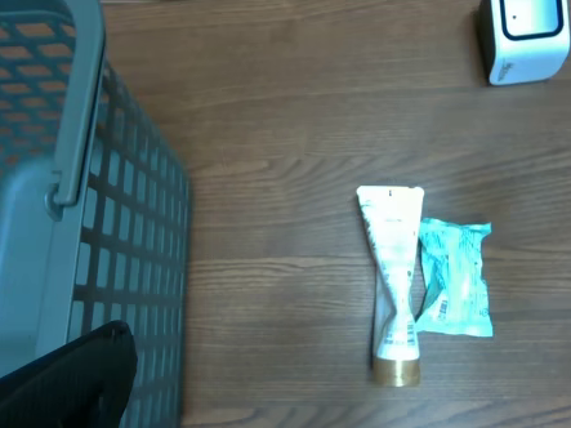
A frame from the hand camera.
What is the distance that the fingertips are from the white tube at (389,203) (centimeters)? approx 38.1 cm
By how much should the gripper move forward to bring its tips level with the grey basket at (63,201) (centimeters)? It's 13.1 cm.
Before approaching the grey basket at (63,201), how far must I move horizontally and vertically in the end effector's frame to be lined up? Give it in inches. In the gripper's frame, pointing the fingers straight at the grey basket at (63,201) calls for a shift of 6.1 in left and 1.2 in down.
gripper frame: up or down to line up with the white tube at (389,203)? To aim directly at the white tube at (389,203), the end effector must shift, in its own frame, down.
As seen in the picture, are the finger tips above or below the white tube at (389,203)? In the picture, the finger tips are below the white tube at (389,203).
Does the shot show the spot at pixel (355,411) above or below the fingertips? In the shot, the spot at pixel (355,411) is below the fingertips.
